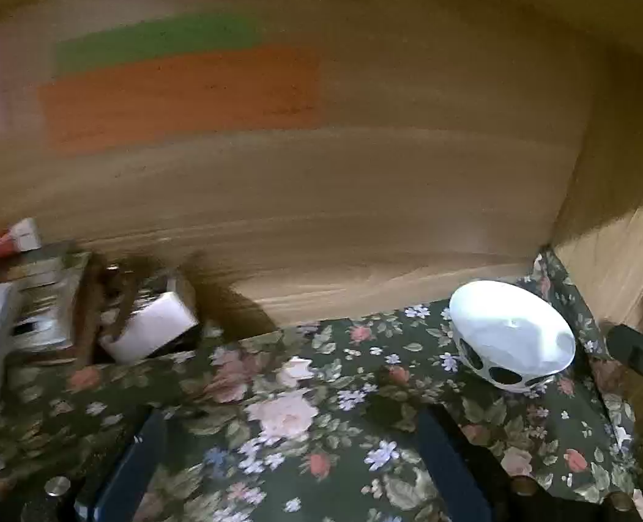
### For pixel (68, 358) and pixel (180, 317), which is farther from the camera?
Pixel (180, 317)

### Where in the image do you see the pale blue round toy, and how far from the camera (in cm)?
No pale blue round toy in view

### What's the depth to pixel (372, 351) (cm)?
36.7 centimetres

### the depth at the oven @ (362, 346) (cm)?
Can't see any oven

